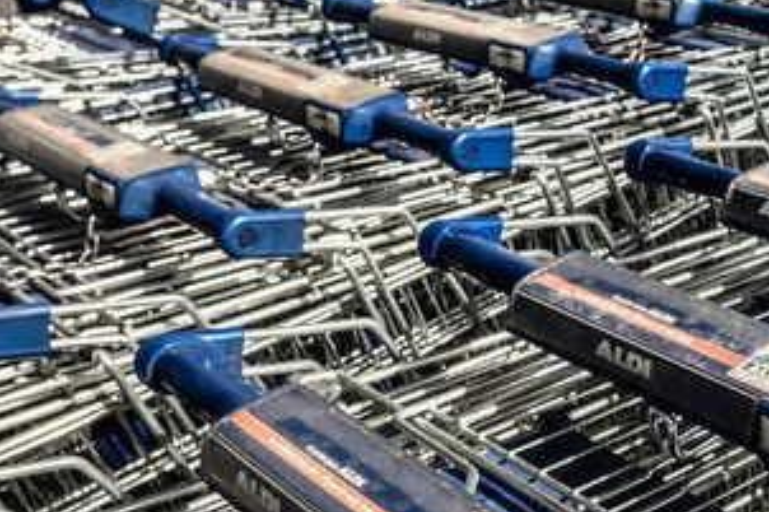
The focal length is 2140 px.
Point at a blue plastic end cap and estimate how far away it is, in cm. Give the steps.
Position in the image: (192, 342)
Edges: (133, 357), (243, 345)
Apparent size = √((243 - 133)² + (357 - 345)²) = 111 px
Real size ≈ 6.2 cm
Depth = focal length · real size / apparent size = 2140 · 6.2 / 111 = 119.5 cm
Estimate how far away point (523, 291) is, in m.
1.238
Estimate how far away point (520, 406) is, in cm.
134.7
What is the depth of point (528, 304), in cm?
123.3
